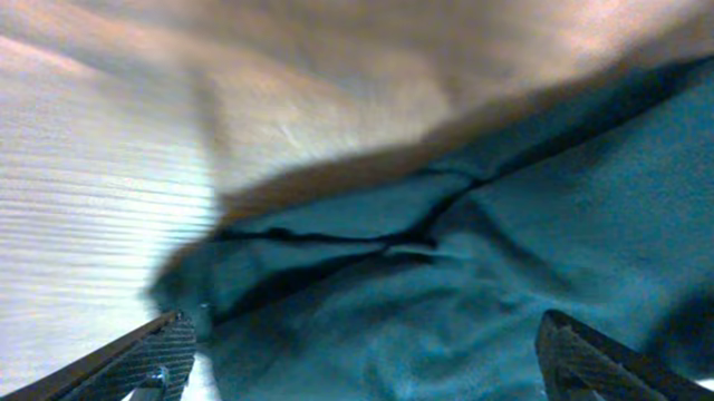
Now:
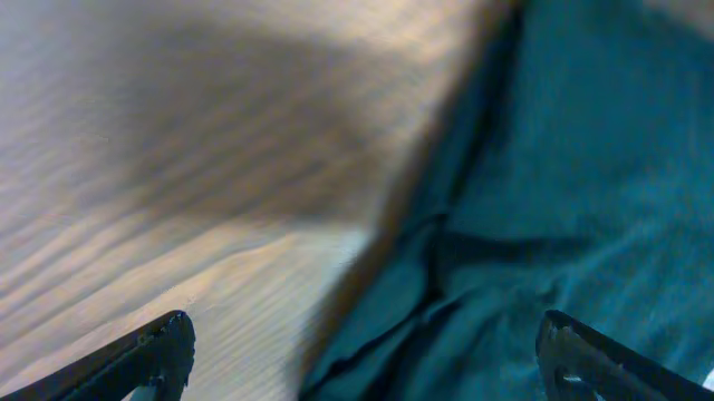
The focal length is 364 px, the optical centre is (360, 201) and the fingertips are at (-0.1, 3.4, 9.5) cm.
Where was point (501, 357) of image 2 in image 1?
[432, 326]
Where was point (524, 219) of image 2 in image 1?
[542, 236]
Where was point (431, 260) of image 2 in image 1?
[438, 208]
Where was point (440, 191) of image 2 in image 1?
[501, 156]
